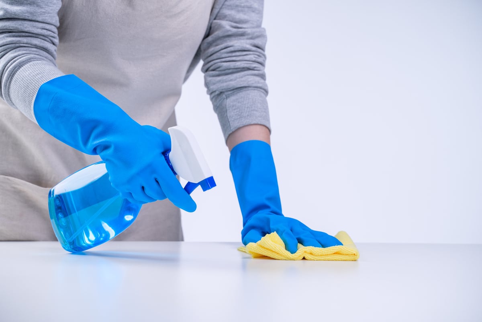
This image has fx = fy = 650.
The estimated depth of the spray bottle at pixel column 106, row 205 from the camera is 957 mm.
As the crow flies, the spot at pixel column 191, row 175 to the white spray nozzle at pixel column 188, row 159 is 22 mm.
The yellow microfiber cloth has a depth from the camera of 923 mm.
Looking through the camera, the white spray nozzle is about 853 mm away.
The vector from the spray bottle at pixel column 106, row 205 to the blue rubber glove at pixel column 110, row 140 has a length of 105 mm.
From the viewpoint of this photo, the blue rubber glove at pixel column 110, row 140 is 914 mm away.
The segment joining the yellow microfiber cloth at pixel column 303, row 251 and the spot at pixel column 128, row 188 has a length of 262 mm.
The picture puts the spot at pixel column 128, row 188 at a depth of 893 mm.
